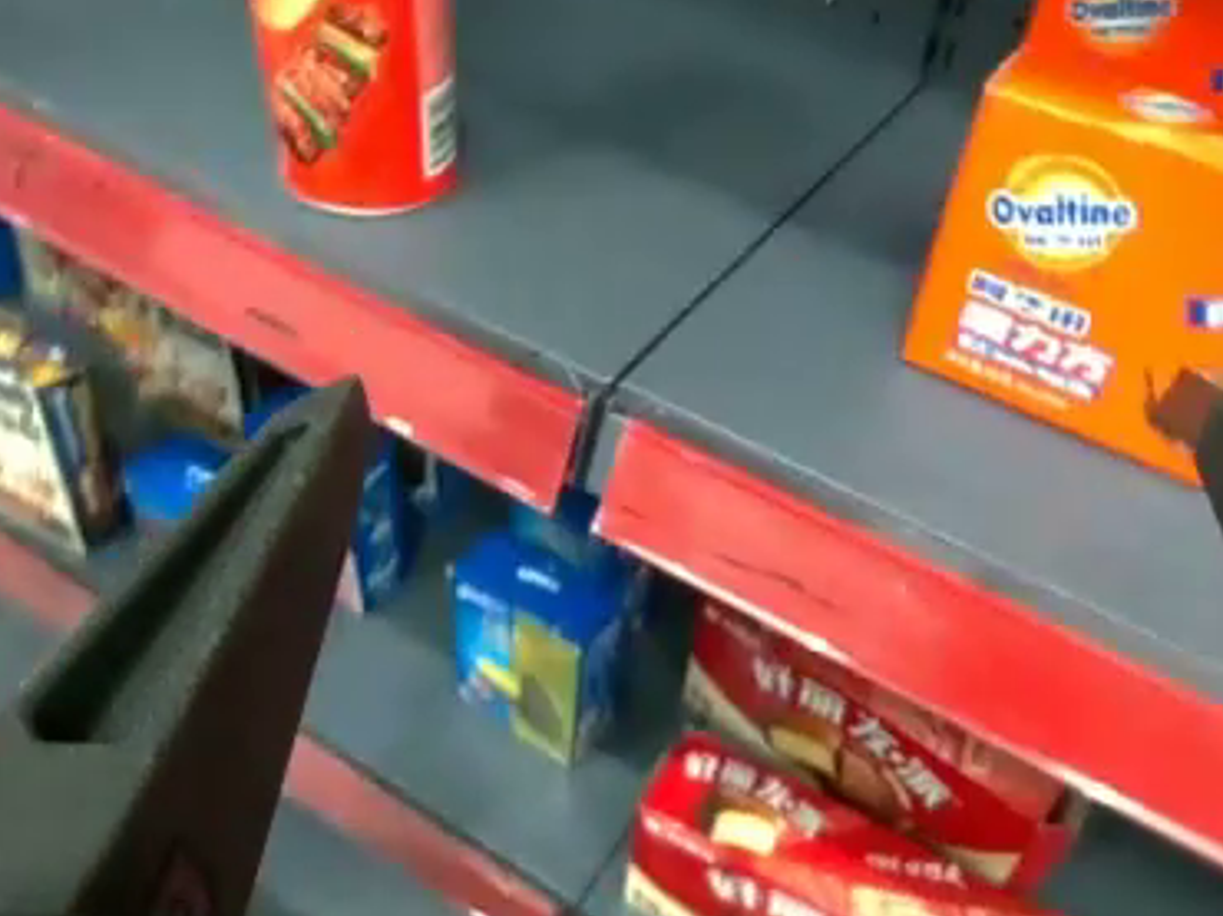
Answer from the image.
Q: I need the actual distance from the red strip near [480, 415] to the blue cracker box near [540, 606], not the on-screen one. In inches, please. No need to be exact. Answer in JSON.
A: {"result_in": 11}
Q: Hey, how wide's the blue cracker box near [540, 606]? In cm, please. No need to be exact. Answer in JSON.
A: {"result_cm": 10}
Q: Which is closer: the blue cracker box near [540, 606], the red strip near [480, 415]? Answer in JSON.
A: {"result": "red strip"}
